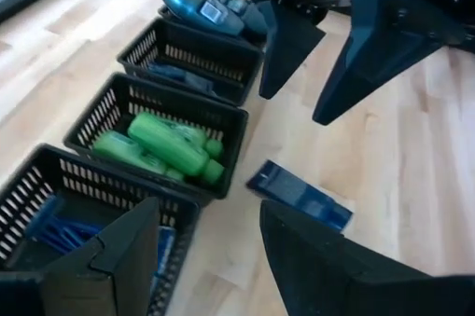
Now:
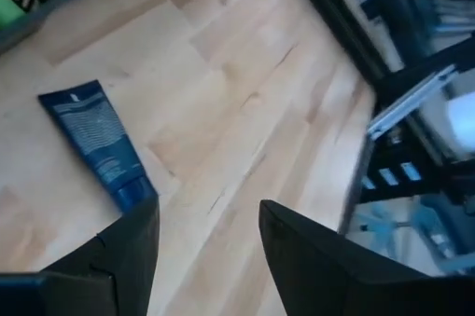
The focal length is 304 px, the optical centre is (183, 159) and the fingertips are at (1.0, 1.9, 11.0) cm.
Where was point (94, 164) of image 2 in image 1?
[302, 209]
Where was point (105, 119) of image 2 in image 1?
[289, 180]
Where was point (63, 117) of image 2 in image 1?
[268, 189]
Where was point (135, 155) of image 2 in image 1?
[321, 193]
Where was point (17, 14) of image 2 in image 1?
[220, 145]
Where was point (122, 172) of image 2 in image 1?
[322, 207]
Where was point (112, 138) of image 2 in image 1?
[301, 189]
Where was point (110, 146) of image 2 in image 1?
[303, 194]
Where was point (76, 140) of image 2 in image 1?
[283, 199]
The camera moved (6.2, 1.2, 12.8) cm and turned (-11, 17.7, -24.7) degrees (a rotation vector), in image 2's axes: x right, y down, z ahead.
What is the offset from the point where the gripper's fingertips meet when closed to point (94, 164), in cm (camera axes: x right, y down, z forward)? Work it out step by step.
In image 1: (302, 209)
Lens distortion: small
Corrected for the turn = (302, 209) rotated by (11, -17.7, 24.7) degrees = (187, 173)
Disparity in x = 187 - 94 = 93 px
Pixels from centre = 187 - 183 = 4 px
Depth = (focal length × move right - pixels from centre × move ahead) / disparity = (304 × 6.2 - 4 × 12.8) / 93 = (1884.8 - 51.2) / 93 = 1833.6 / 93 = 19.7 cm
Right of the camera = (x - centre x) × depth / focal length = (94 - 183) × 19.7 / 304 = -5.8 cm
Down from the camera = (y - centre y) × depth / focal length = (164 - 159) × 19.7 / 304 = 0.3 cm
From the fingertips = (right, down, depth) - fingertips = (-5.8, 0.3, 19.7) - (1.0, 1.9, 11.0) = (-6.8, -1.6, 8.7) cm
Would closing now pinch that exact spot? no
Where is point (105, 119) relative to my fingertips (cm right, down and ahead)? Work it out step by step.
In image 1: (289, 180)
Lens distortion: small
Corrected for the turn = (289, 180) rotated by (11, -17.7, 24.7) degrees = (188, 144)
Disparity in x = 188 - 105 = 83 px
Pixels from centre = 188 - 183 = 5 px
Depth = (focal length × move right - pixels from centre × move ahead) / disparity = (304 × 6.2 - 5 × 12.8) / 83 = (1884.8 - 64) / 83 = 1820.8 / 83 = 21.9 cm
Right of the camera = (x - centre x) × depth / focal length = (105 - 183) × 21.9 / 304 = -5.6 cm
Down from the camera = (y - centre y) × depth / focal length = (119 - 159) × 21.9 / 304 = -2.9 cm
From the fingertips = (right, down, depth) - fingertips = (-5.6, -2.9, 21.9) - (1.0, 1.9, 11.0) = (-6.6, -4.8, 10.9) cm
Would closing now pinch that exact spot? no
